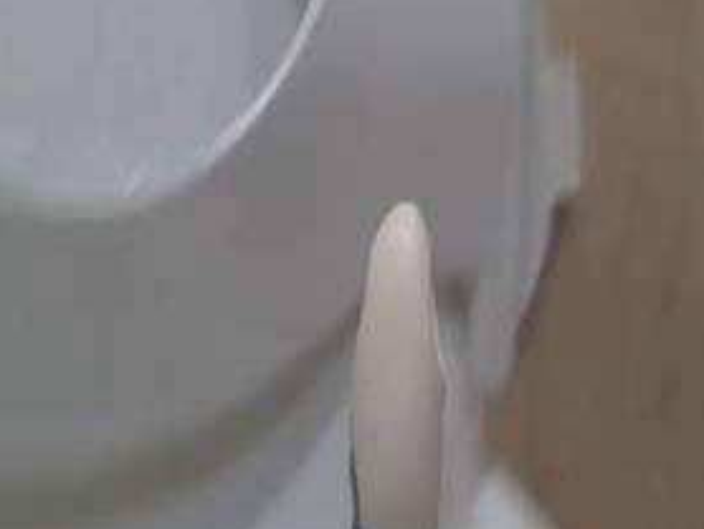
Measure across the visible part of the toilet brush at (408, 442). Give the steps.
True span ≈ 2.0 cm
Edges: (353, 442), (441, 442)
Apparent span = 441 − 353 = 88 px
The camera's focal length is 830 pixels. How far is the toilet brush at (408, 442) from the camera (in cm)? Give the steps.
Distance from the camera = focal length × true span / apparent span = 830 × 2.0 / 88 = 18.9 cm
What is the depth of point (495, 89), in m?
0.332
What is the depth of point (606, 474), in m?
0.736
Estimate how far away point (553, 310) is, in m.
0.751
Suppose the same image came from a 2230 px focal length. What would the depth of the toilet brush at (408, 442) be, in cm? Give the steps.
Distance from the camera = focal length × true span / apparent span = 2230 × 2.0 / 88 = 50.7 cm
